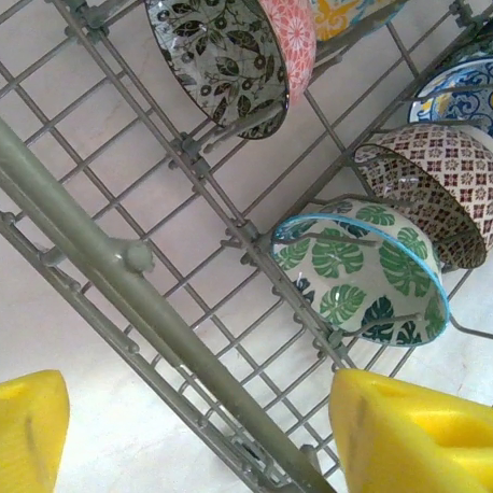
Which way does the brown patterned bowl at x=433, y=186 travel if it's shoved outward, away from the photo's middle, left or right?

right

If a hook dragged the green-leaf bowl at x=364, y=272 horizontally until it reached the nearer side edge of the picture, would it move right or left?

right

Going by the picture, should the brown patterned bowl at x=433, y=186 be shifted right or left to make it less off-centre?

left

